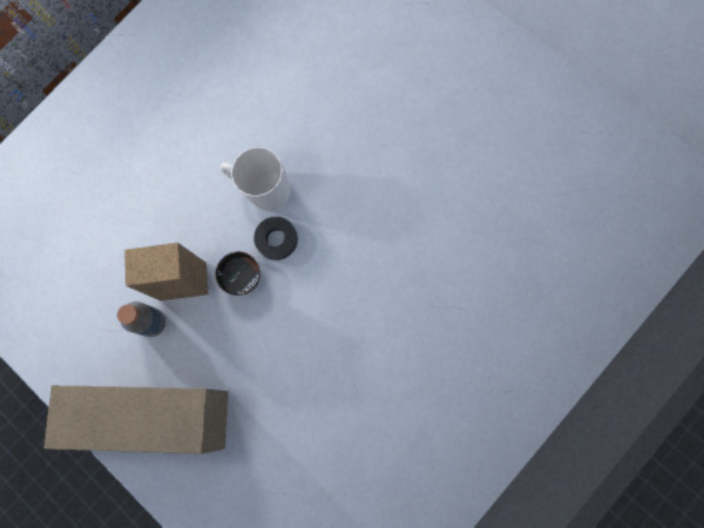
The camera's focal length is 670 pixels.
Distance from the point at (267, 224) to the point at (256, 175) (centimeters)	9 centimeters
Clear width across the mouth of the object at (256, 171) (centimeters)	8 centimeters
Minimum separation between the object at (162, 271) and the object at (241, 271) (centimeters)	2 centimeters
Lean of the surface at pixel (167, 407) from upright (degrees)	90 deg
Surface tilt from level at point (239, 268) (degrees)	0 deg
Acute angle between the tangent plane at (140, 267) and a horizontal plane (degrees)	0 deg
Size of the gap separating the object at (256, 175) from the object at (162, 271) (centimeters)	12 centimeters
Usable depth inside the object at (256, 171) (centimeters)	10 centimeters
